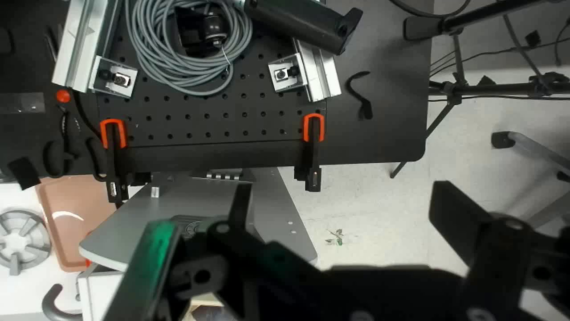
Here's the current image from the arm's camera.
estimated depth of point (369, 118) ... 46.3 cm
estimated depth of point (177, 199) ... 50.1 cm
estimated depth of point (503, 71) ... 118.0 cm
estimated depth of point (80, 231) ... 72.0 cm
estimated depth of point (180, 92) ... 43.6 cm
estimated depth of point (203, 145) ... 45.9 cm
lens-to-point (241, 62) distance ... 43.3 cm
